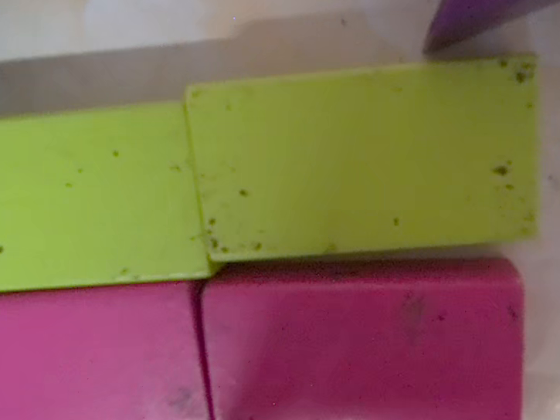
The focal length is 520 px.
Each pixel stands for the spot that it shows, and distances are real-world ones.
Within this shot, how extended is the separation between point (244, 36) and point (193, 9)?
11 mm

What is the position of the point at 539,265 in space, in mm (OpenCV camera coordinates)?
(54, 11, 99)

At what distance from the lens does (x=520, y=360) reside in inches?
3.48

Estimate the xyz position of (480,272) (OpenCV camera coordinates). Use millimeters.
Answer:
(38, 11, 92)

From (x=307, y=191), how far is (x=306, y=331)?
0.025 meters

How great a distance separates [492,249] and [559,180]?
18 millimetres

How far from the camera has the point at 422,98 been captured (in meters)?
0.085

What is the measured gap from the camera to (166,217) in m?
0.099

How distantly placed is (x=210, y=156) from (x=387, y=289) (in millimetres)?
38

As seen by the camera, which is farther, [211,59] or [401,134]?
[211,59]

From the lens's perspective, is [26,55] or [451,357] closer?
[451,357]

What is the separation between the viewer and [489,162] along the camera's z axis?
84 mm

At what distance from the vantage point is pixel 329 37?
10.2 centimetres

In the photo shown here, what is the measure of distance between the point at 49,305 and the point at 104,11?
5.4 centimetres

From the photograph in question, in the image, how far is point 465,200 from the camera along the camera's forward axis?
0.086m

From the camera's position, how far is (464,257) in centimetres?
10.1

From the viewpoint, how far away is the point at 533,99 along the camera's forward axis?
0.266 feet

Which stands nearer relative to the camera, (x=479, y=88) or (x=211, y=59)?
(x=479, y=88)

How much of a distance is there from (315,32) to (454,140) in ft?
0.114

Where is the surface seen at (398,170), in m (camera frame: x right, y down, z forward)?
(0.021, -0.006, 0.088)

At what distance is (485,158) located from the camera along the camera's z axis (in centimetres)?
8.4
